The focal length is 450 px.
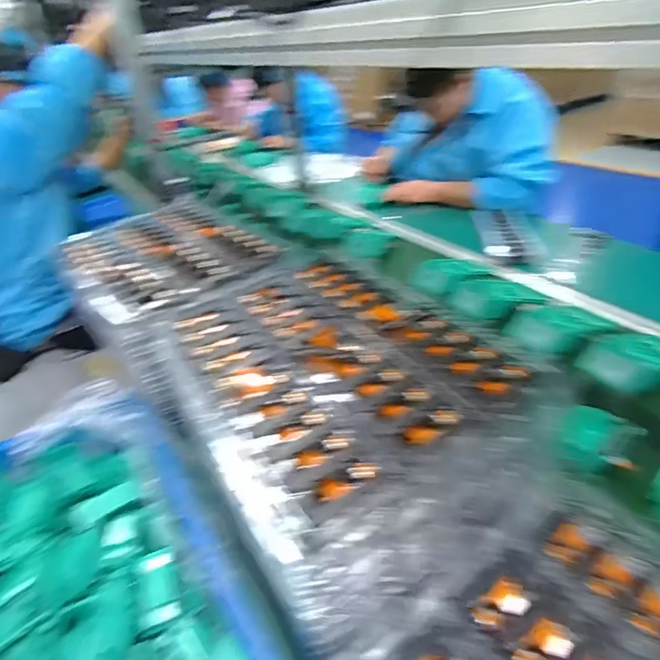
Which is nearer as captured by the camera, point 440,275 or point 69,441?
point 69,441

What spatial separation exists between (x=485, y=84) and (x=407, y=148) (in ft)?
1.026

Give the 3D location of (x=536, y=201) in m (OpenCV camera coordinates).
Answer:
(0.591, -0.369, 1.277)

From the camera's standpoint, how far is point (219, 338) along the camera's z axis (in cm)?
50.0

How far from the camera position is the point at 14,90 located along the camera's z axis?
119.8 centimetres

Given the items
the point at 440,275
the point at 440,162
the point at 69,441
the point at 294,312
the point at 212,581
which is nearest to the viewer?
the point at 212,581

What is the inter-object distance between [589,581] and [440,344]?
22.3 cm

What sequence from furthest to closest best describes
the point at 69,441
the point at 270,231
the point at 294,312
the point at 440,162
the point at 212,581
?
1. the point at 440,162
2. the point at 270,231
3. the point at 69,441
4. the point at 294,312
5. the point at 212,581

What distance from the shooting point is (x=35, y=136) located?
123.3 cm

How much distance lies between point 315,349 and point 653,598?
336 mm

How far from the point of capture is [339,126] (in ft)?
7.305

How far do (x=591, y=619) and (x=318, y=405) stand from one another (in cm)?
25.5

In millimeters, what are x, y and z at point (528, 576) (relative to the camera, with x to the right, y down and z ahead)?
(156, 194, 350)

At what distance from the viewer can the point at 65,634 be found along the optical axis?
44.1cm

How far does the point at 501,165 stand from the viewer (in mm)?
1297

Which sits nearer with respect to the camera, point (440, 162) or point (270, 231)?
point (270, 231)

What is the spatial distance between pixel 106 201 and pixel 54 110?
392 millimetres

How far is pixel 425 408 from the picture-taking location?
14.63 inches

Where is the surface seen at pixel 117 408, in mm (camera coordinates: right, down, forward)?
(-283, 104, 592)

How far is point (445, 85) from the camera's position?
4.123 ft

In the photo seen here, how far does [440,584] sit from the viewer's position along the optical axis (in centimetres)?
34.0

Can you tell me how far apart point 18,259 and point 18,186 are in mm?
218

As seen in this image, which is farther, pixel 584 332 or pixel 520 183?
pixel 520 183
